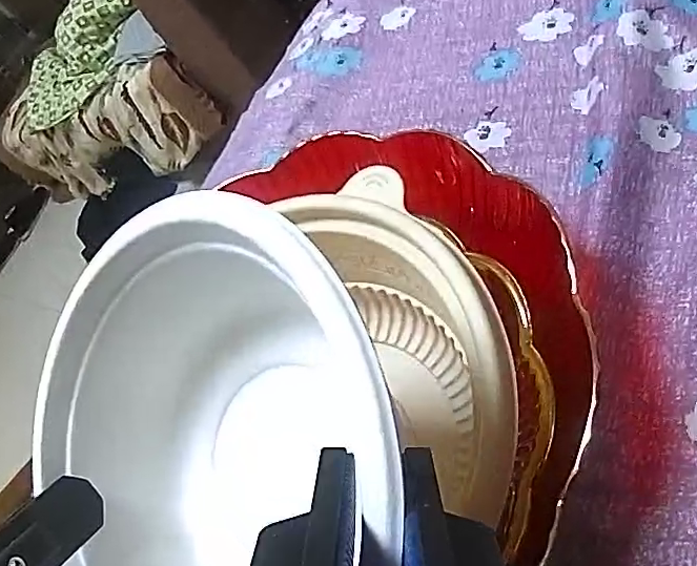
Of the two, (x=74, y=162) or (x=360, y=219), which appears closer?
(x=360, y=219)

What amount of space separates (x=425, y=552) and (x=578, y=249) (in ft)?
0.466

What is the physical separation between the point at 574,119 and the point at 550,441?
0.477 ft

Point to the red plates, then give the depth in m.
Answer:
(551,250), 0.159 m

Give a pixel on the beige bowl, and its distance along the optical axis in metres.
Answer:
(435,344), 0.154 metres

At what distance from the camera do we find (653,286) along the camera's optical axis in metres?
0.183

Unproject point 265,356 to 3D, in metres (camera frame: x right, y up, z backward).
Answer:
(-0.022, -0.019, -0.170)

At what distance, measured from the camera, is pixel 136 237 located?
0.504 ft

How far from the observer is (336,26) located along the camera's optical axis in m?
0.358

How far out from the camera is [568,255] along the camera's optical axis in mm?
155

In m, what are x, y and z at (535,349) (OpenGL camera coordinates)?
(0.045, -0.016, -0.152)

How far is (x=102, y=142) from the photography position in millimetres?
1863

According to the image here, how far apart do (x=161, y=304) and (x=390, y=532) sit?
9.6 centimetres

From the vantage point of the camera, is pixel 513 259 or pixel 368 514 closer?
pixel 368 514

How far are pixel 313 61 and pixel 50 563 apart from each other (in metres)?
0.289

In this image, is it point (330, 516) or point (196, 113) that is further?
point (196, 113)

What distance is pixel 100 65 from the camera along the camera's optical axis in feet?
5.766

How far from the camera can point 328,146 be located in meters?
0.231

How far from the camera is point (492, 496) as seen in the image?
0.130 metres
